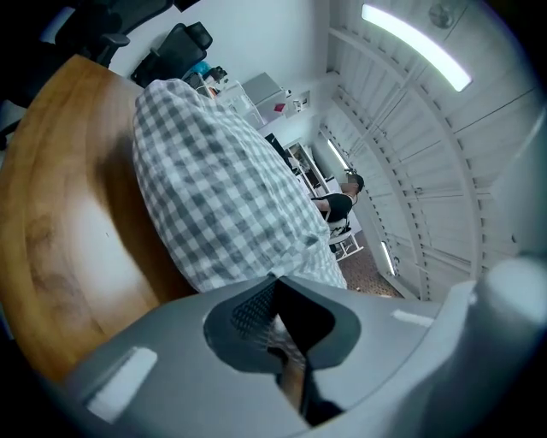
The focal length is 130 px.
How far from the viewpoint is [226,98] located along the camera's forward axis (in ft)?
2.521

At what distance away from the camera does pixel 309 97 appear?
1925mm

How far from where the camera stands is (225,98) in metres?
0.764
